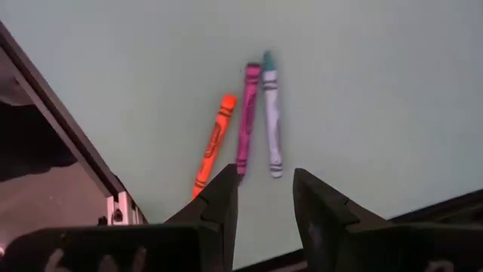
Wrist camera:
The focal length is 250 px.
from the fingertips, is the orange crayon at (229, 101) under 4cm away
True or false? false
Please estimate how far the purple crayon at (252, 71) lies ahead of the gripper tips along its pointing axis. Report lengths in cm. The fingertips would draw level with the purple crayon at (252, 71) after a forward move of 6.2cm.
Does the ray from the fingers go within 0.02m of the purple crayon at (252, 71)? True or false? false
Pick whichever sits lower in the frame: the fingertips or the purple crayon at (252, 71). The fingertips are lower in the frame.
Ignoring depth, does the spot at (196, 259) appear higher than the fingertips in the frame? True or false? False.
